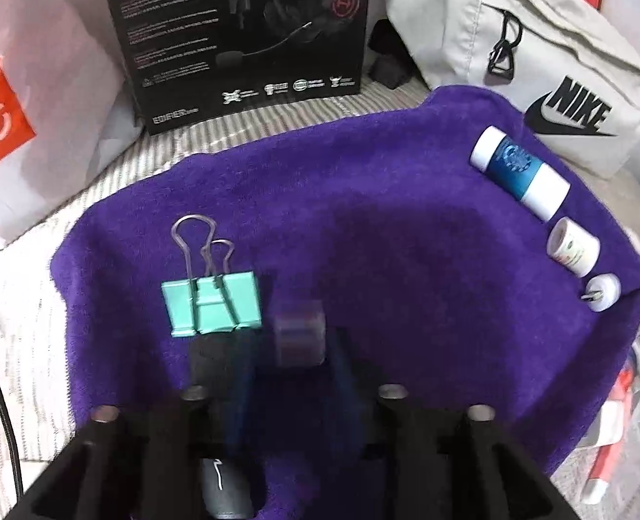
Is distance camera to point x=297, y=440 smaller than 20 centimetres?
Yes.
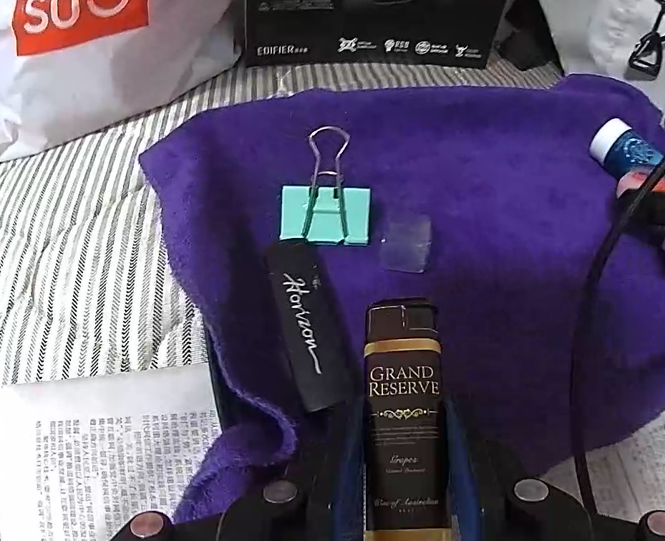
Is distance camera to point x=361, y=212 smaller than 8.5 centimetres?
No.
